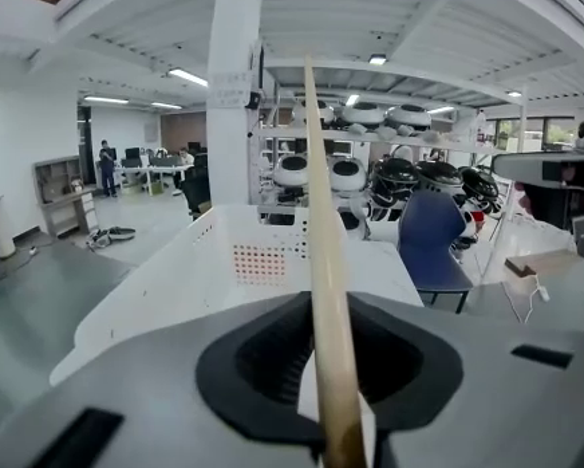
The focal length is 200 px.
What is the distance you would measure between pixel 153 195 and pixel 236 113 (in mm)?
5016

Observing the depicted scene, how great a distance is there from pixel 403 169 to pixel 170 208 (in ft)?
14.05

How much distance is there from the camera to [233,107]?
0.99 m

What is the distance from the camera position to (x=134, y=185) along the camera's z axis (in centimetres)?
502.6

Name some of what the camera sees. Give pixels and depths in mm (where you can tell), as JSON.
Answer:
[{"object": "white perforated container", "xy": [248, 254], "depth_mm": 473}, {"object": "hanger", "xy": [327, 260]}]

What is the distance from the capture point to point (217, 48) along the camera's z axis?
2.747ft

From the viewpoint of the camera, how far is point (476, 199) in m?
1.09

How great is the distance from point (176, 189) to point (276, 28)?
4.74 m

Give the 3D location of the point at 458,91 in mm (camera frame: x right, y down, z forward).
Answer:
(1183, -989, 914)

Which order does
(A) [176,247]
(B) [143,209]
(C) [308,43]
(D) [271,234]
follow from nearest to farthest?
(A) [176,247] → (D) [271,234] → (C) [308,43] → (B) [143,209]

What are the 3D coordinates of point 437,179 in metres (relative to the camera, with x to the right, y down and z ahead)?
(0.990, -0.350, 1.123)

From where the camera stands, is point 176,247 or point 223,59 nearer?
point 176,247

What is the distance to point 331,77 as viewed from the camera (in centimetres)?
109.6

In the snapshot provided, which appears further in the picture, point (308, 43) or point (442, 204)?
point (308, 43)

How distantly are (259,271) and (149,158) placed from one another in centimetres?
570.1

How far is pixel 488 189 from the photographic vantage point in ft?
3.51

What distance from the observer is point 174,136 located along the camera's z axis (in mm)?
4567

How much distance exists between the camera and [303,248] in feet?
1.44
